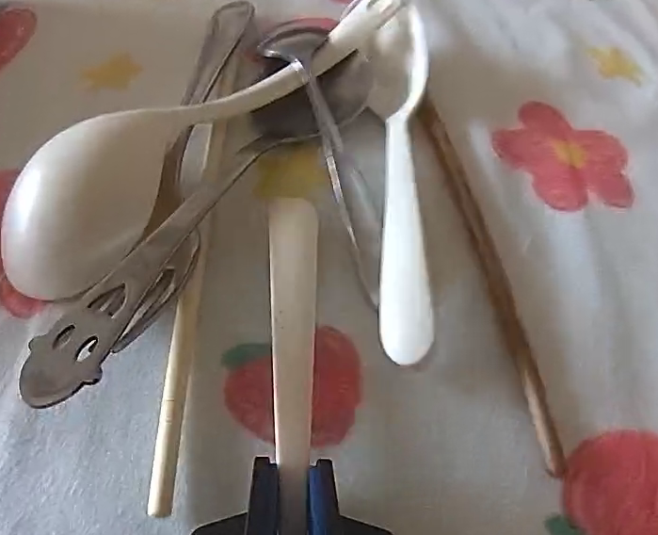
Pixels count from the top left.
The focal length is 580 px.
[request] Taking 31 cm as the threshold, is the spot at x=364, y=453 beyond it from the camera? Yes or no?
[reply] no
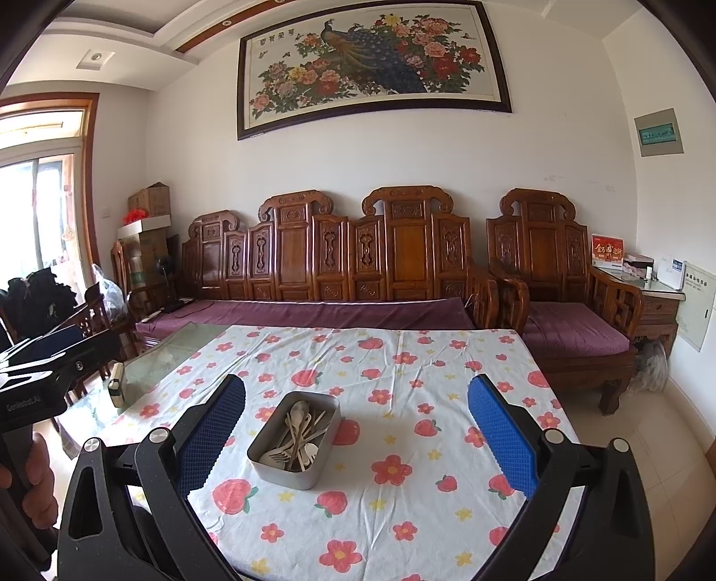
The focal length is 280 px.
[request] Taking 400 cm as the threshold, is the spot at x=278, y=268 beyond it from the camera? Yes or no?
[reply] no
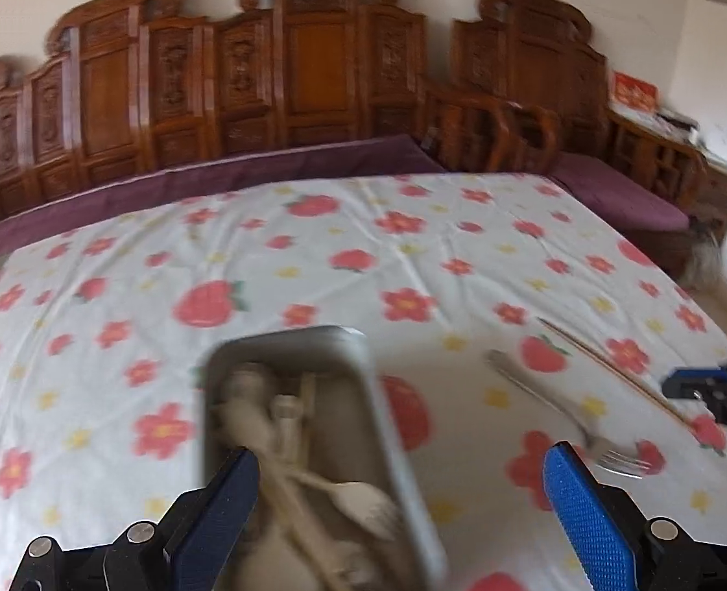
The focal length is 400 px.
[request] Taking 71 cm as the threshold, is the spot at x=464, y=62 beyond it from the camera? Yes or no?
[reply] yes
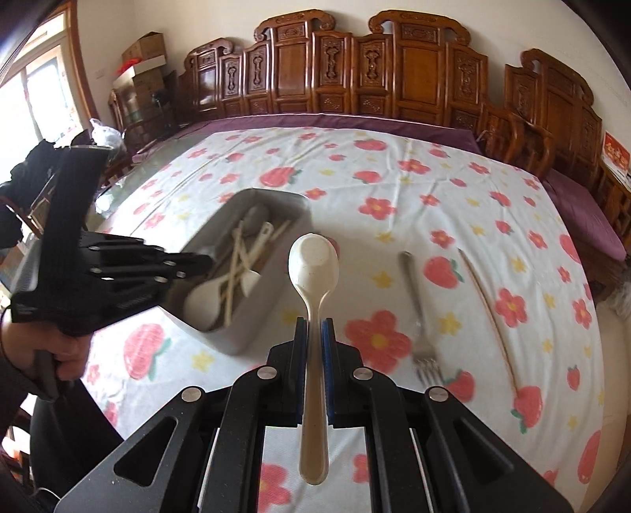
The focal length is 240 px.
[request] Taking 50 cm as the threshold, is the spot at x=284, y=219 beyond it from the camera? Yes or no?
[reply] no
